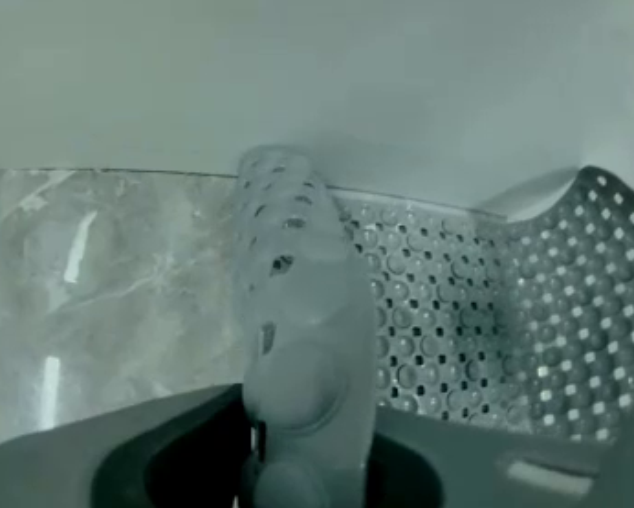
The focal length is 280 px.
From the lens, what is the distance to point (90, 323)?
18.2 centimetres

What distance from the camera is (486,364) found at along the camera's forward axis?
0.276 metres

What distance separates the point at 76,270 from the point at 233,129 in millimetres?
196

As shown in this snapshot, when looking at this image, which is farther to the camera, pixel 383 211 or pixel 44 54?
pixel 383 211

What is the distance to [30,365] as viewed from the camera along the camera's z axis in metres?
0.149

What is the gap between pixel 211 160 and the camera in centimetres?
24.9

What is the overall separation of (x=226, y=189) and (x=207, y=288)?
0.345 feet

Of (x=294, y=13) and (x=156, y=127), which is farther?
(x=156, y=127)

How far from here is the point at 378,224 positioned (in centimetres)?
30.2

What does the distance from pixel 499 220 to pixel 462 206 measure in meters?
0.071

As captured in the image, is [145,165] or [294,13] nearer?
[294,13]

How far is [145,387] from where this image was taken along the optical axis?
0.180 metres

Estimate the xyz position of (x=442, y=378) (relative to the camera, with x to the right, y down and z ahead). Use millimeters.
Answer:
(125, 119, 255)

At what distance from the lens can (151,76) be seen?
16.2 centimetres

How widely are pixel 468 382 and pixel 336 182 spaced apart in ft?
0.814

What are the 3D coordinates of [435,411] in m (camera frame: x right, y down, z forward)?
(0.116, 0.146, 0.240)

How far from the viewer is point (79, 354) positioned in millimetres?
170

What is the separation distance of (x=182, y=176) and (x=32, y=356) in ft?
0.747

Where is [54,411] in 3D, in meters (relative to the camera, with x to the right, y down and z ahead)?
(-0.208, 0.135, 0.145)

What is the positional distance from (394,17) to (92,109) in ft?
0.812

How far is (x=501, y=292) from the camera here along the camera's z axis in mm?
319
